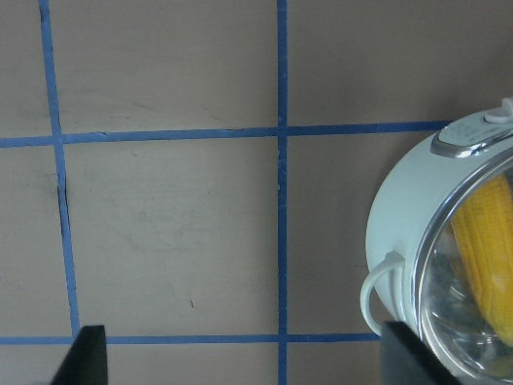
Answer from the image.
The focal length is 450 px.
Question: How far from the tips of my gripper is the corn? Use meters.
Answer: It measures 0.323 m.

